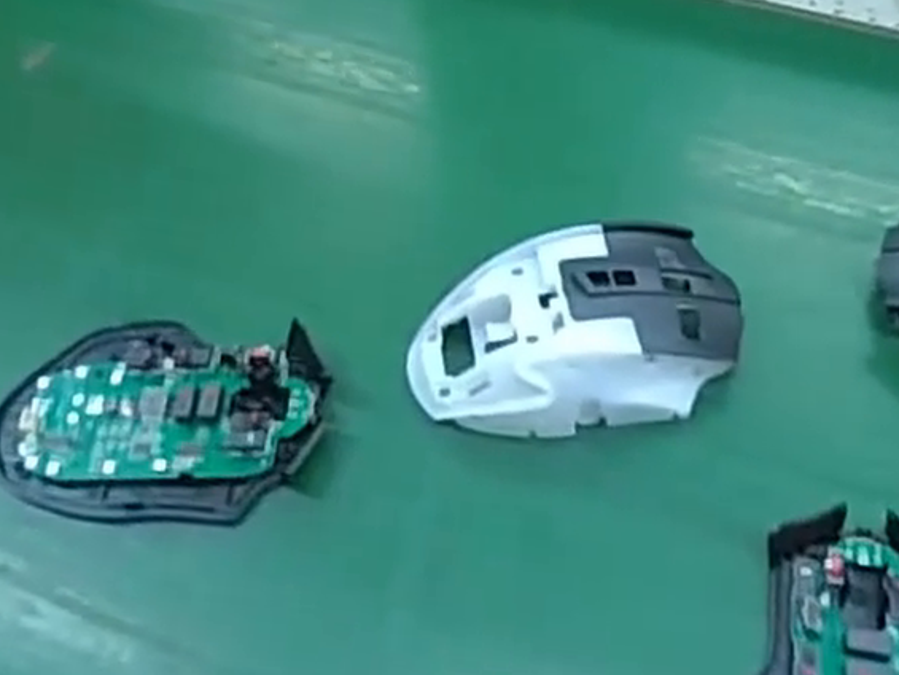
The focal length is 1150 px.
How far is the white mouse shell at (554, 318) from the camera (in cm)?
40.2
